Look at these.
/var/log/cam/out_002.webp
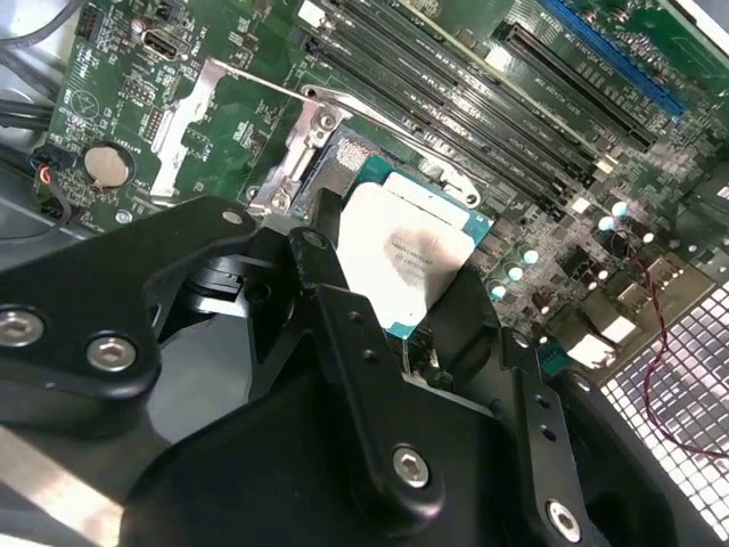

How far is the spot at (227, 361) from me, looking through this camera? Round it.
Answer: 9 inches
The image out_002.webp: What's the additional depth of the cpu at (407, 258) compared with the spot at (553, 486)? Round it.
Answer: 3 inches
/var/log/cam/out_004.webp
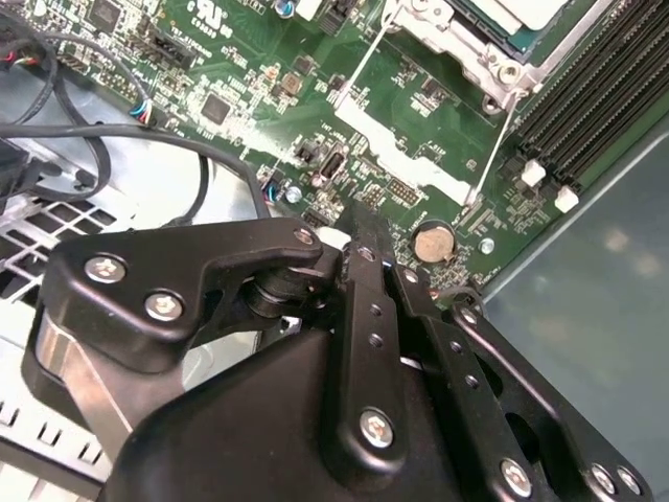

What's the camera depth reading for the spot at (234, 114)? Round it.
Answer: 8 inches
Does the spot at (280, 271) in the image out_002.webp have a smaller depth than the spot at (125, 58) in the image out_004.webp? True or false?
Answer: true
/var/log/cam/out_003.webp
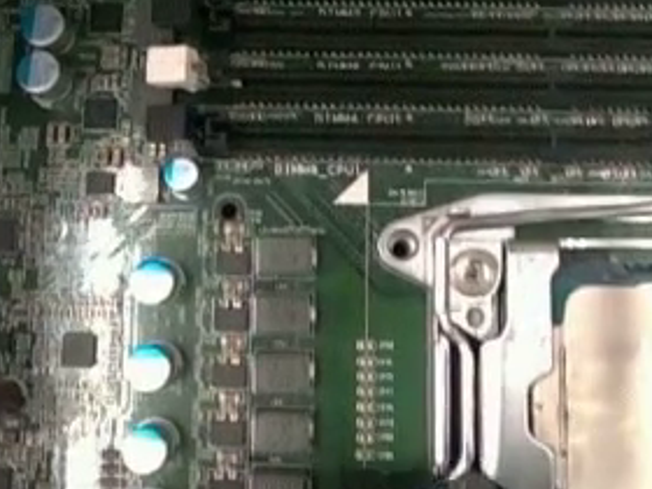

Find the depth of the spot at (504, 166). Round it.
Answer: 7 inches
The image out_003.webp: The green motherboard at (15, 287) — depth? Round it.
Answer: 7 inches
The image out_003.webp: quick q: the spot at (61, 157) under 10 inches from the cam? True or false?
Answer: true
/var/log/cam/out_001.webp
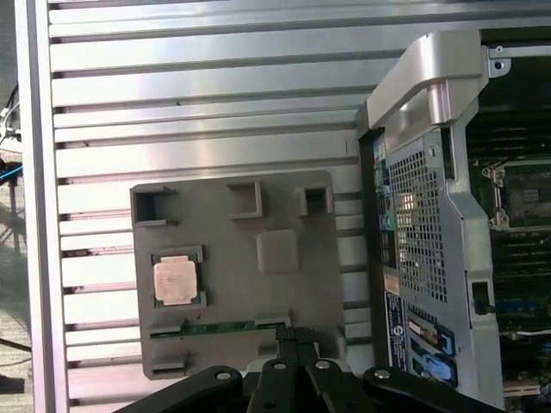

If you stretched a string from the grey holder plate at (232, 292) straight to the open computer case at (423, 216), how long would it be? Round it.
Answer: 8 inches
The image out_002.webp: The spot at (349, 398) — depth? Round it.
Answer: 3 inches
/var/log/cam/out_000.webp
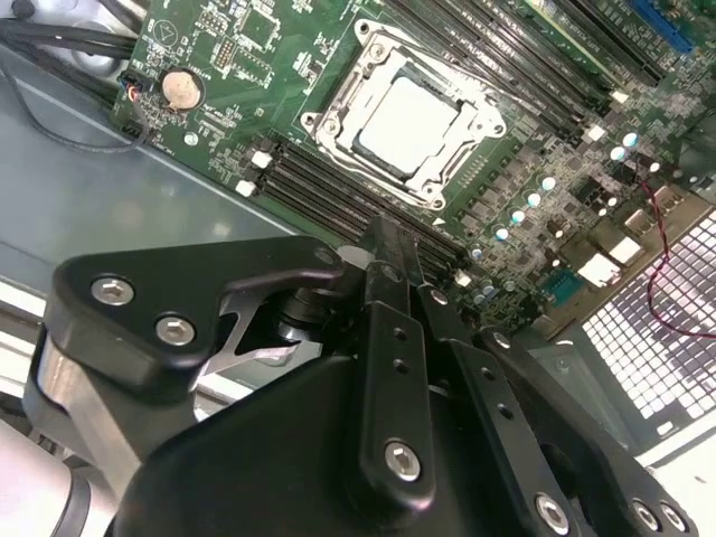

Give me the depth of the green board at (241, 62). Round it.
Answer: 9 inches
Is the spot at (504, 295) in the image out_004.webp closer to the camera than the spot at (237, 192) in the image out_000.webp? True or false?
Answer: true
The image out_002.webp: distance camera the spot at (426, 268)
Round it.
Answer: 6 inches
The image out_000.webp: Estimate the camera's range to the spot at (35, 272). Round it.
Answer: 6 inches
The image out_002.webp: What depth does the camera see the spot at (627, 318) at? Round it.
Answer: 10 inches
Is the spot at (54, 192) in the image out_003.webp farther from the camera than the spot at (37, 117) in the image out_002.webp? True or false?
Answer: false
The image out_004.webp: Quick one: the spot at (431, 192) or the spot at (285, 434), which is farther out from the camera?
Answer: the spot at (431, 192)
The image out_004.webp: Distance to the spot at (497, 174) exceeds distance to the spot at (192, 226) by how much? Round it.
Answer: 4 inches
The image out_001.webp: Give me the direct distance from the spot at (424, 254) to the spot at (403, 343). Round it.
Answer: 5 inches
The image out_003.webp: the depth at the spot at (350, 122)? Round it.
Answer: 7 inches
